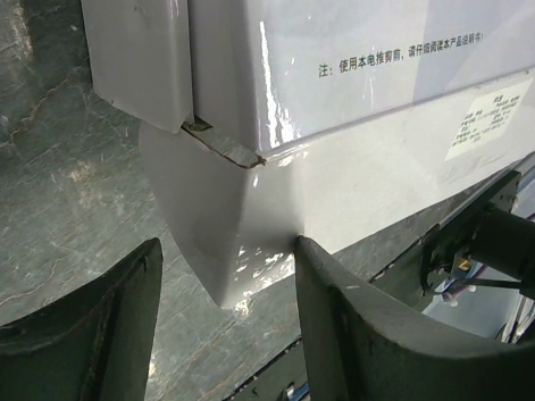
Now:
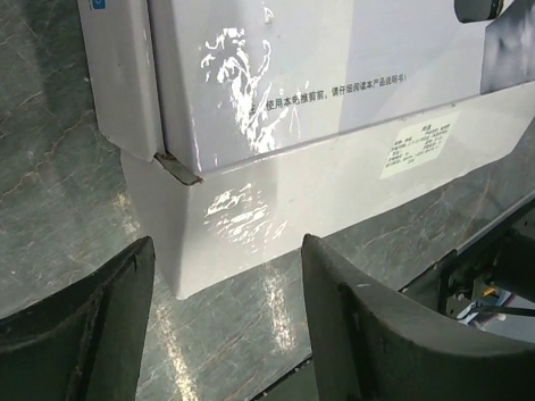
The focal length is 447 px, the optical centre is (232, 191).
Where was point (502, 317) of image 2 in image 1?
[472, 288]
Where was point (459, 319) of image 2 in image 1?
[436, 293]
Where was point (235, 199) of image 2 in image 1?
moved
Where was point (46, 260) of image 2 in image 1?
[24, 248]
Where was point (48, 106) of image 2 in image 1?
[26, 59]
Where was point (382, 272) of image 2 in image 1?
[372, 248]
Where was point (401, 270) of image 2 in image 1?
[389, 246]
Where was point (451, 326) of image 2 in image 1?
on the gripper
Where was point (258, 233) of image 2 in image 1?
moved
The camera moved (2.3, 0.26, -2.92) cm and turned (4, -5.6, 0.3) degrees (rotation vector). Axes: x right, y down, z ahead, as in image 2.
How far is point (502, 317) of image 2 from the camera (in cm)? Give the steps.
Same point in image 1: (472, 288)
Lens distortion: small
Without the rotation = (472, 288) rotated by (-4, 5.6, -0.3) degrees = (537, 327)
Disparity in x = 537 - 502 = 35 px
Pixels from centre = 537 - 232 = 305 px
Depth = (focal length * move right - pixels from centre * move ahead) / disparity = (447 * 2.3 - 305 * (-2.92)) / 35 = (1028.1 - (-890.6)) / 35 = 1918.7 / 35 = 54.8 cm
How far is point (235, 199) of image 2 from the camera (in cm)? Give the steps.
Same point in image 1: it moved, so can't triangulate
Estimated depth ~ 15.9 cm
